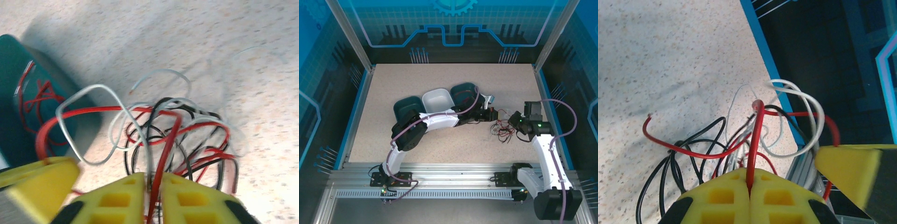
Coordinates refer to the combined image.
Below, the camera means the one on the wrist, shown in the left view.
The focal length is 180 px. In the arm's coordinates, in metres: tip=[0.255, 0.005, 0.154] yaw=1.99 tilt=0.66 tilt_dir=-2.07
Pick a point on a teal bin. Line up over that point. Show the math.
Teal bin: pixel (9, 121)
Spot straight below the gripper: (202, 147)
Offset right in the picture ≈ -0.355 m
Offset up in the picture ≈ 0.037 m
Picture right, in the arm's axes = (cos(yaw), sin(yaw)) = (cos(1.99), sin(1.99)) = (-0.407, 0.913)
Picture up, in the arm's axes = (-sin(yaw), cos(yaw)) = (-0.913, -0.407)
Move = offset right * picture right + offset up * picture up = -0.355 * (-0.407, 0.913) + 0.037 * (-0.913, -0.407) = (0.111, -0.339) m
New position = tip + move = (0.255, 0.005) + (0.111, -0.339) = (0.366, -0.334) m
Distance to move = sqrt(0.111^2 + (-0.339)^2) = 0.357 m
Already lined up (within 0.02 m)? 0.357 >= 0.02, so no
